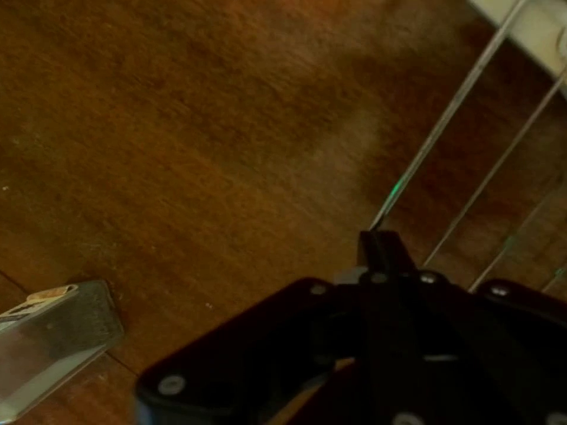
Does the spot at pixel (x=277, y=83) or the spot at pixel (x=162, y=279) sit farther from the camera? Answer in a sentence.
The spot at pixel (x=162, y=279) is further away.

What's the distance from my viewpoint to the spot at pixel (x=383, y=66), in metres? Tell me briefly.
0.195 m, roughly.

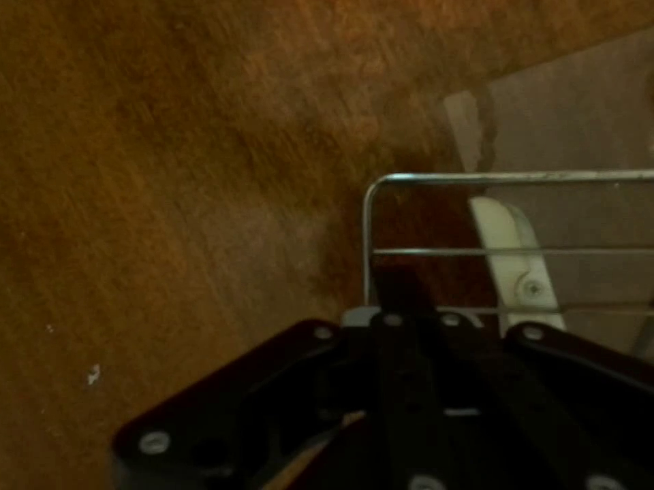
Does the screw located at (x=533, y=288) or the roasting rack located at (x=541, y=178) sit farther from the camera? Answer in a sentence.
The roasting rack is further away.

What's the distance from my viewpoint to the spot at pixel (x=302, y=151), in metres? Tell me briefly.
0.220 m, roughly.

